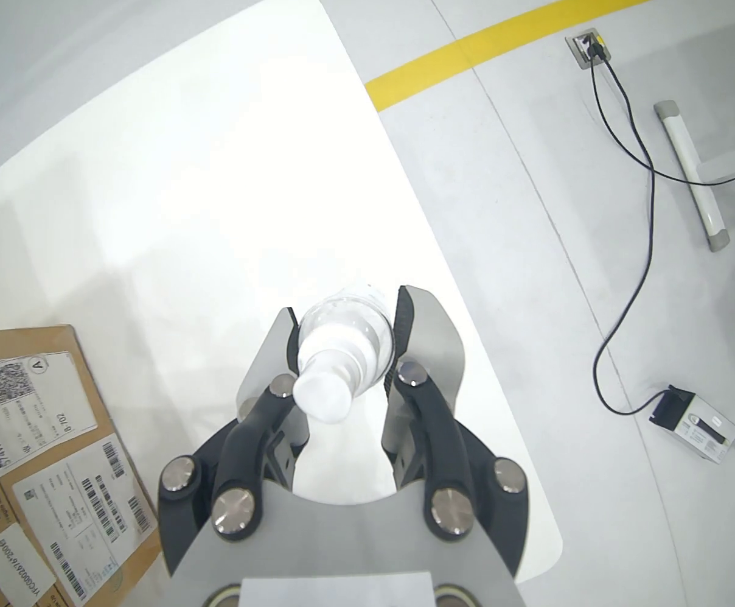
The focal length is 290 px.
distance camera pixel (585, 272)
Report lengths in inches. No need to be exact. Tell me briefly. The depth is 34 in.
i need the depth for pixel (555, 100)
Report lengths in inches. No need to be exact. Tell me briefly. The depth is 35 in.
Pixel (210, 193) — depth, in inches? No need to be exact. Tell me briefly. It's roughly 10 in from the lens.
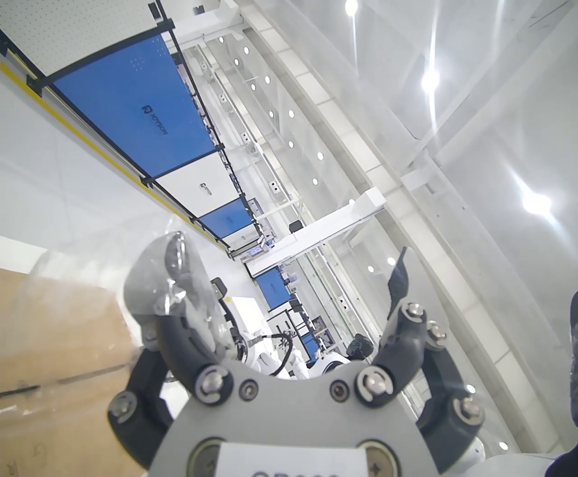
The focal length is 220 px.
distance camera pixel (477, 421)
Report lengths in inches. No need to be exact. Tell me briefly. The depth is 2 in.
i need the depth for pixel (519, 276)
Report lengths in inches. No need to be exact. Tell me briefly. The depth is 168 in.
Pixel (129, 300) — depth, in inches? No need to be exact. Tell me briefly. It's roughly 3 in from the lens.
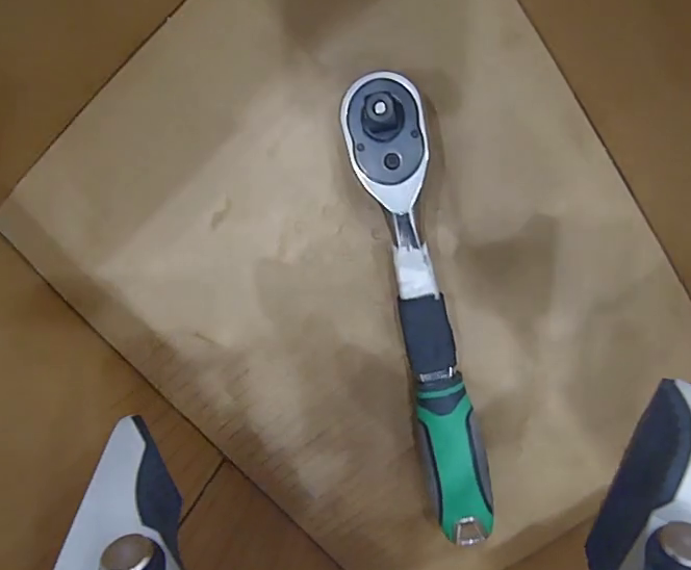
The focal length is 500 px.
distance camera pixel (249, 29)
Report lengths in inches. No need to be exact. Tell me briefly. The depth is 8 in.
i need the depth for pixel (511, 402)
Report lengths in inches. No need to be exact. Tell me briefly. The depth is 9 in.
Pixel (380, 330) — depth, in inches? No need to be exact. Tell me briefly. It's roughly 9 in from the lens.
